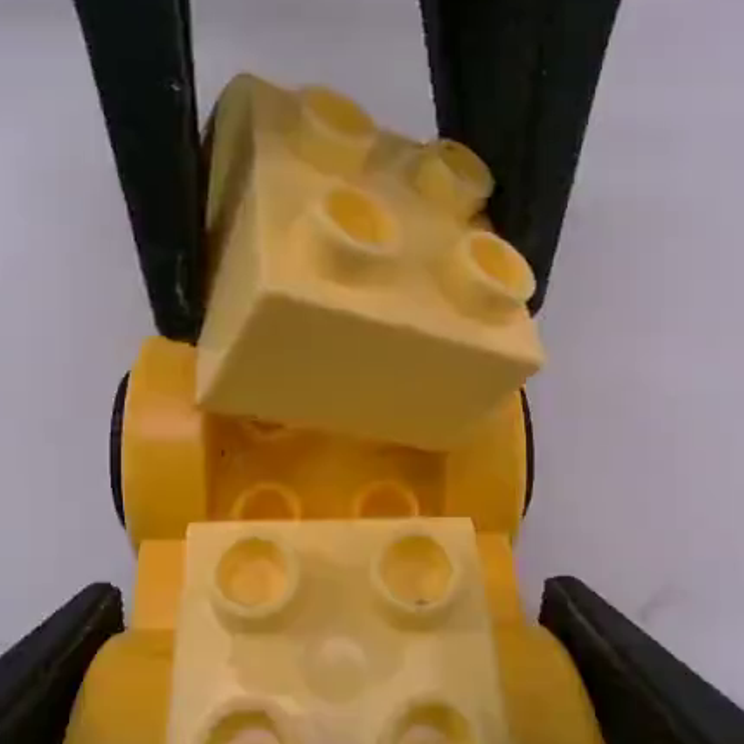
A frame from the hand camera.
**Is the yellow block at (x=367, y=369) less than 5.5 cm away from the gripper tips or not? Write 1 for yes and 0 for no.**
1

